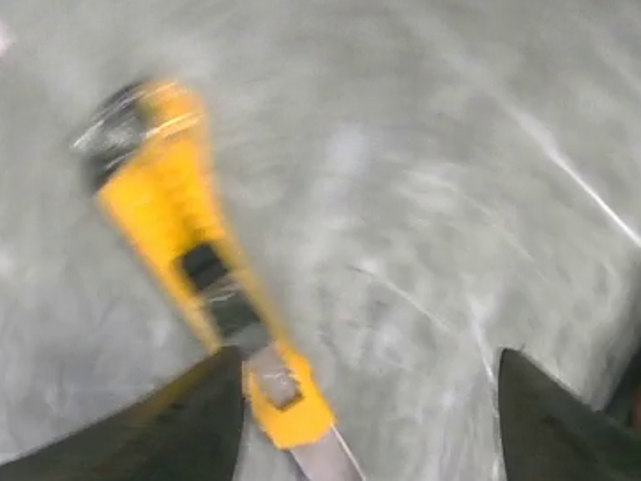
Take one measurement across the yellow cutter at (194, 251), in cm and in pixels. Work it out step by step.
True size ≈ 12.5 cm
Opposite edges: (122, 91), (282, 448)
Apparent size = √((282 - 122)² + (448 - 91)²) = 391 px
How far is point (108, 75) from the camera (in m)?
0.186
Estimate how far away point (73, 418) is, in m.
0.213
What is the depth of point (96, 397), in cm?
21.4
